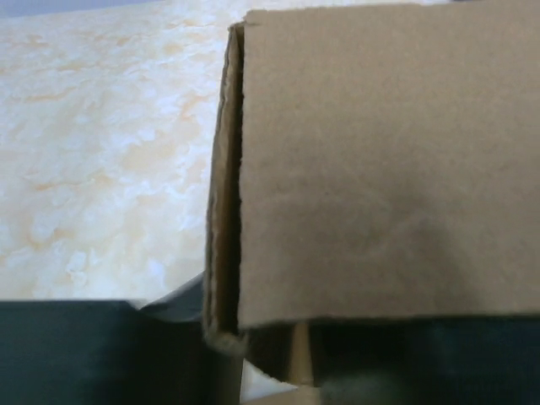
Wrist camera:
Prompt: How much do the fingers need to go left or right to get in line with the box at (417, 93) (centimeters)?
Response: Right 2.8 centimeters

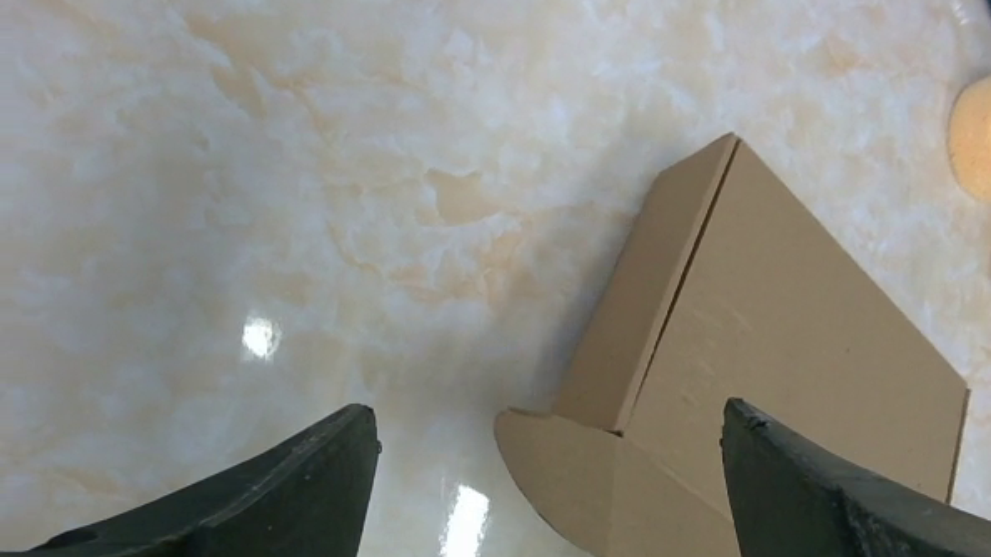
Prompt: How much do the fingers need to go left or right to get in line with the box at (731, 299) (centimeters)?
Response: Right 9.2 centimeters

